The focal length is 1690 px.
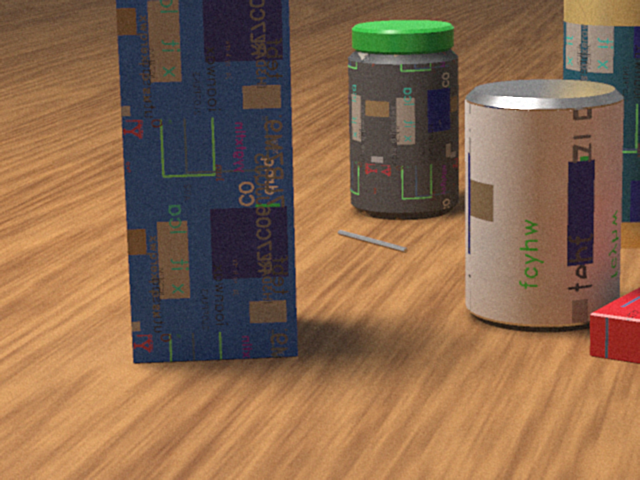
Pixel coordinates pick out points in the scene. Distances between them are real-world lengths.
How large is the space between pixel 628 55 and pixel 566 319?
20.6 centimetres

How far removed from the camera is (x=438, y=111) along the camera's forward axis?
1.020 metres

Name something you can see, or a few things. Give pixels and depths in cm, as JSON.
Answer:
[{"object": "jar", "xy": [403, 119], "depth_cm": 101.4}]

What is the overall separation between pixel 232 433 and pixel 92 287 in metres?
0.250

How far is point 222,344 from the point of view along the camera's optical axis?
0.752 m

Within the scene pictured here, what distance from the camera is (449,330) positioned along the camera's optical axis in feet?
2.606

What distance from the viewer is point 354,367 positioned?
740 mm

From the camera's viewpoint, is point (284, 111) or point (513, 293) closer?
point (284, 111)

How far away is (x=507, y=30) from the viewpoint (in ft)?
6.930

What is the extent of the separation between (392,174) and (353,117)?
0.145 ft

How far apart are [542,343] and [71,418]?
0.222 metres

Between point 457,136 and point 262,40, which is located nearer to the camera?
point 262,40

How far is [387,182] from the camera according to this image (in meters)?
1.025

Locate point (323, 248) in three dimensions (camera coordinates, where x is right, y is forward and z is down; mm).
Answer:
(2, 965, 5)

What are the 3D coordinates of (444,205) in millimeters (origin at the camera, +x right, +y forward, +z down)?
(76, 1035, -21)

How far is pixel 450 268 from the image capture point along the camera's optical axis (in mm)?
912

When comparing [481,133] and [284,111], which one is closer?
[284,111]

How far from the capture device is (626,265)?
911 millimetres
